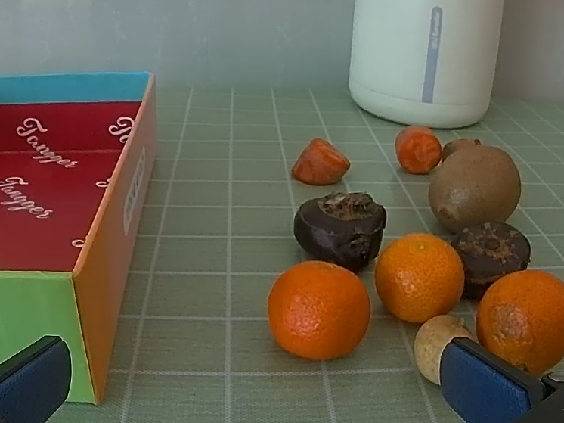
Operator: Which side of the orange near (318, 306), right or left as the camera sees it, would you poke so that it slides closer to the small tan fruit near (432, 333)?
A. left B. right
Robot: A. left
Operator: From the camera's view, is it untrue that the kiwi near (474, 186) is not to the left of the orange near (318, 306)?
A. no B. yes
Robot: A. no
Operator: Trimming the picture strip by strip from its top, does the kiwi survive longer than the orange near (318, 306)?
A. yes B. no
Robot: B. no
Operator: Should someone behind the camera, looking the same way, grab the kiwi with their right or left hand to avoid reaching across their body?
A. right B. left
Robot: A. right
